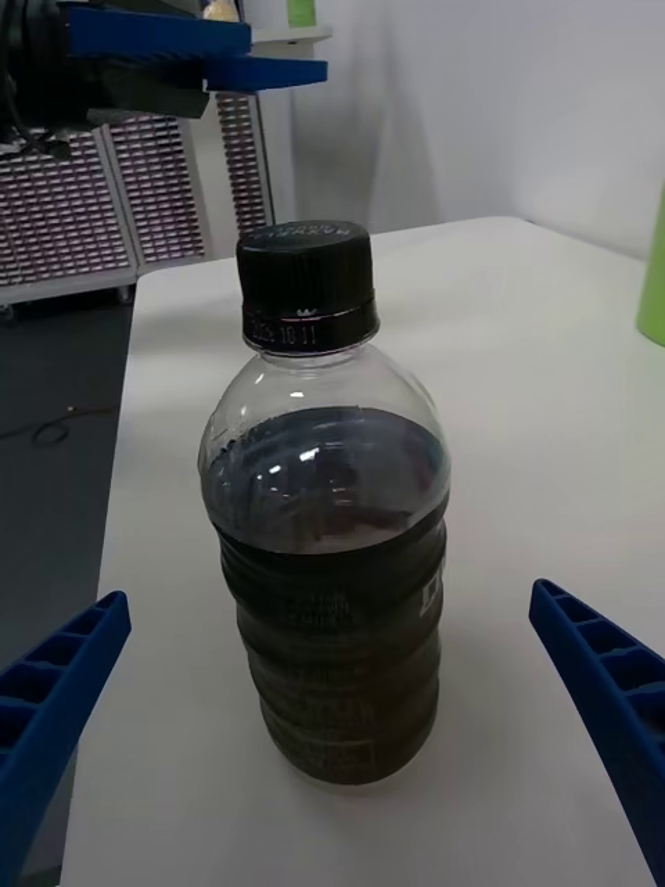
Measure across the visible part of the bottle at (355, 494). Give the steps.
Physical size ~ 6.3 cm
Edges: (216, 533), (450, 469)
Apparent size = sqrt((450 - 216)**2 + (533 - 469)**2) = 243 px
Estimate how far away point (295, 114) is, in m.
2.082
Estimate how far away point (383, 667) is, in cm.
15.4
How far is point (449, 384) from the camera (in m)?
0.436
